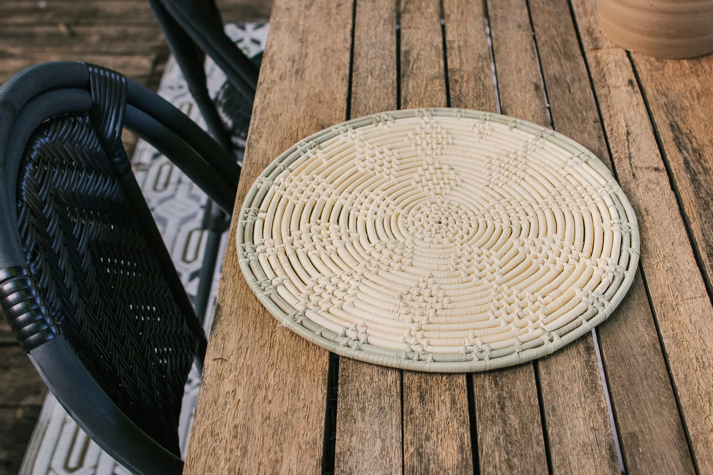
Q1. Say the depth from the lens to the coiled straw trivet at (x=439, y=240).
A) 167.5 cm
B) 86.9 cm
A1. B

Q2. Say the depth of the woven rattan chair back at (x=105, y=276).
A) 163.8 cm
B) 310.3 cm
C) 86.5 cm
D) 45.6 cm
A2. C

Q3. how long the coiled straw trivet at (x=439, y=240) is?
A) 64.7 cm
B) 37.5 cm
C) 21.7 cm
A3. B

